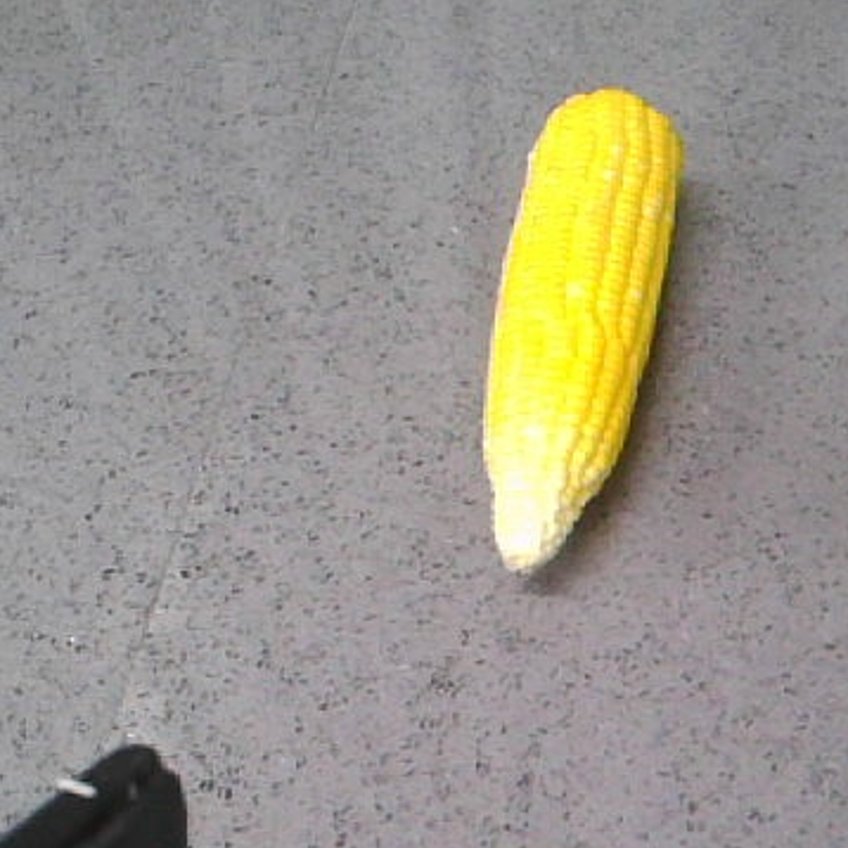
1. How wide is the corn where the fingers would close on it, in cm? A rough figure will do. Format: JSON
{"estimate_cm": 5}
